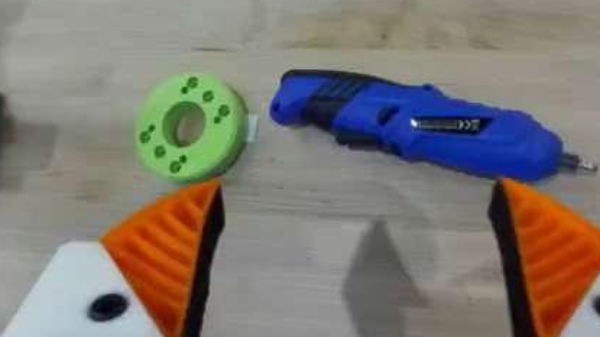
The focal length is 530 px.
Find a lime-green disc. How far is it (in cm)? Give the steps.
Pixel: (191, 93)
Edges: (136, 128), (246, 128)
Apparent size = 246 - 136 = 110 px
Real size ≈ 9.0 cm
Distance from the camera = focal length · real size / apparent size = 530 · 9.0 / 110 = 43.4 cm
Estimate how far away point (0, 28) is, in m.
0.50
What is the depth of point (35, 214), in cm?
45.0
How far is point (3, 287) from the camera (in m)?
0.44
